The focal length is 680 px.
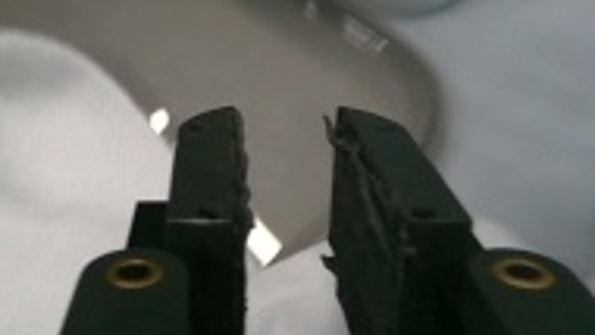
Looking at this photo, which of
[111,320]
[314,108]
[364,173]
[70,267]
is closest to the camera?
[111,320]

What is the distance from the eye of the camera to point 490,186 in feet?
0.572

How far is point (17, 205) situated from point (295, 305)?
7.6 cm

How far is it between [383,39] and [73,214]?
0.099m

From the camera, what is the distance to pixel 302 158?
181 mm

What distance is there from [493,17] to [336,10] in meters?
0.045

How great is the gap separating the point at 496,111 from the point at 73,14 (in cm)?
13.6

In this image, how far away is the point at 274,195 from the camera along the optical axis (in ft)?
0.579

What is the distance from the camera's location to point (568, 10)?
20.0 cm

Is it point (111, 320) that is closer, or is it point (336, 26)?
point (111, 320)

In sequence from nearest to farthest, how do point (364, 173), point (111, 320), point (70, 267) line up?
point (111, 320)
point (364, 173)
point (70, 267)

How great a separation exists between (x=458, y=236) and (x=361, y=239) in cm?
1.6

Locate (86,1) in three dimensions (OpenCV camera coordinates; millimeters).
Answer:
(-71, -56, 221)

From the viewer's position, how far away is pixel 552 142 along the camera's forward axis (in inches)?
7.04

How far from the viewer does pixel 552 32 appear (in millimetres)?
197

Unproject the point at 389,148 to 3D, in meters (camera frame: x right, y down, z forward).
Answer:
(0.011, -0.002, 0.088)

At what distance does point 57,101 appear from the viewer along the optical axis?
0.182 meters

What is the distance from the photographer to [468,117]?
0.185 metres

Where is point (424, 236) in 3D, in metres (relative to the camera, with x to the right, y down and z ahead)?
(0.013, 0.007, 0.074)

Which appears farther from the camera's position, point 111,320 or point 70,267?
point 70,267

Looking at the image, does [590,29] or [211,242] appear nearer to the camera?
[211,242]

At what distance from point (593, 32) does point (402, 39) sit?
52mm

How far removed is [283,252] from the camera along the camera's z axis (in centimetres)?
16.8
